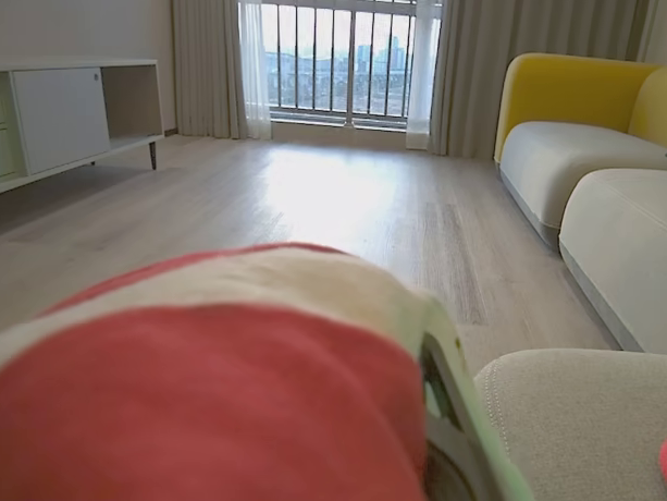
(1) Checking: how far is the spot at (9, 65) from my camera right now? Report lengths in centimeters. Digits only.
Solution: 163.4
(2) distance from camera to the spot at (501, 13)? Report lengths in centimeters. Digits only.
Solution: 330.0
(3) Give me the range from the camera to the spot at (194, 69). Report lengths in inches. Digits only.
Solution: 140.0
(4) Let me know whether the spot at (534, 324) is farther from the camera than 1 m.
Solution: Yes
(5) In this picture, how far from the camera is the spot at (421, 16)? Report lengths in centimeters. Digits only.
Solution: 344.0
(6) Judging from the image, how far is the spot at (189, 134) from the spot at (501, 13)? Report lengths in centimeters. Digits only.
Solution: 213.5
